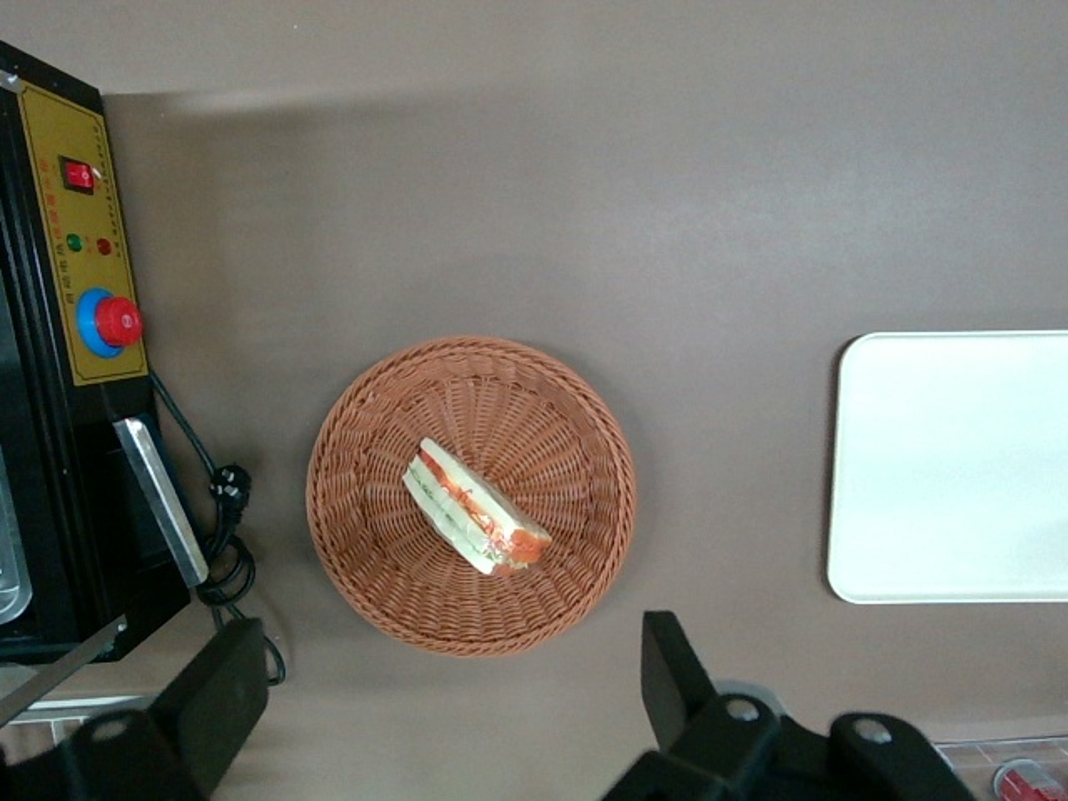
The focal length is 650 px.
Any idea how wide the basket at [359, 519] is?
29.1 centimeters
